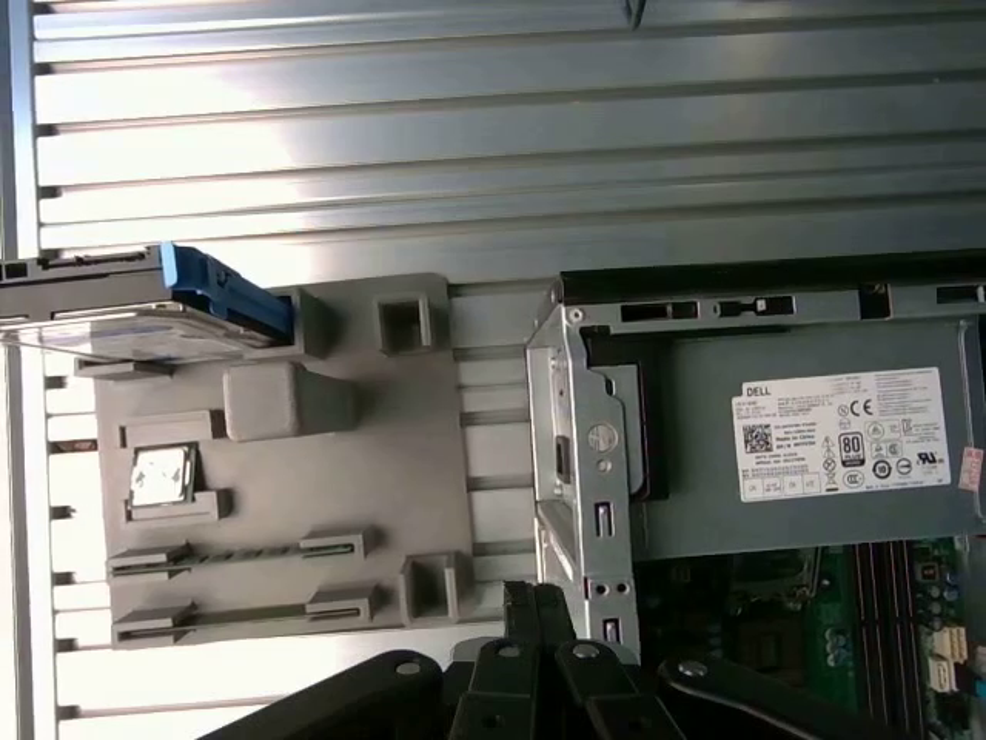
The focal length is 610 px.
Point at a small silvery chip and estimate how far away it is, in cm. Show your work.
Pixel: (162, 470)
Edges: (131, 476), (191, 476)
Span in the image = 191 - 131 = 60 px
Physical span: about 3.5 cm
Distance from the camera = focal length * physical span / span in the image = 610 * 3.5 / 60 = 35.6 cm
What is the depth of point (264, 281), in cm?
37.8
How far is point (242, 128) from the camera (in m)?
0.382
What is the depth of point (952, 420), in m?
0.219
